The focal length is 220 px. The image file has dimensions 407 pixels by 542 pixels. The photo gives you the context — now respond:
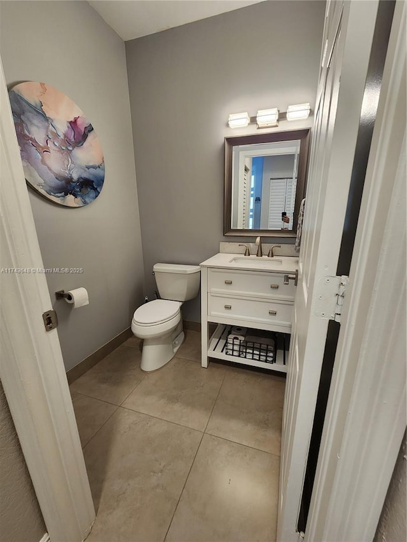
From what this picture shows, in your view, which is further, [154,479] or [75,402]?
[75,402]

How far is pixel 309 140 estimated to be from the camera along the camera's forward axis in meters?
1.64

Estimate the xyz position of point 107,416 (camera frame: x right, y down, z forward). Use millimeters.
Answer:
(-611, 929, 1387)

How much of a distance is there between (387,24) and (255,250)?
1547mm

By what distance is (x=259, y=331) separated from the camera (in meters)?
2.01

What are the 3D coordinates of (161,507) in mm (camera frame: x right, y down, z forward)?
(-183, 1039, 955)

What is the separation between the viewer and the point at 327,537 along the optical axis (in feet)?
1.68

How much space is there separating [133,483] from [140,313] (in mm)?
990

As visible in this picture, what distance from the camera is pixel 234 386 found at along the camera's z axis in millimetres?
1614

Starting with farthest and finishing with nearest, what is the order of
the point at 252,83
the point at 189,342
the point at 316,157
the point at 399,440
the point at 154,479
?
the point at 189,342 > the point at 252,83 > the point at 154,479 > the point at 316,157 > the point at 399,440

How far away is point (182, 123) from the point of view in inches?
74.9

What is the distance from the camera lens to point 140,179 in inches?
84.4

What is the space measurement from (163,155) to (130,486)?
2323 millimetres

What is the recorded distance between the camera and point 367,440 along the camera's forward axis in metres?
0.41

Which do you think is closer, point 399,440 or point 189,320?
point 399,440

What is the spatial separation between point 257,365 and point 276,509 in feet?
2.53

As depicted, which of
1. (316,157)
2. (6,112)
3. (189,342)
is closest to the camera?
(6,112)

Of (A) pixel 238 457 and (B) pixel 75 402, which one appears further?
(B) pixel 75 402

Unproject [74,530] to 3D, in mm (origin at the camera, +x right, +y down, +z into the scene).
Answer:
(-479, 959, 804)

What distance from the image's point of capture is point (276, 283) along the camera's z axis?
1.46 metres

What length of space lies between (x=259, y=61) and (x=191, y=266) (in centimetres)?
167

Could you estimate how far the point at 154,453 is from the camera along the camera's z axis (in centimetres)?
117

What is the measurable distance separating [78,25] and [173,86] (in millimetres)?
715
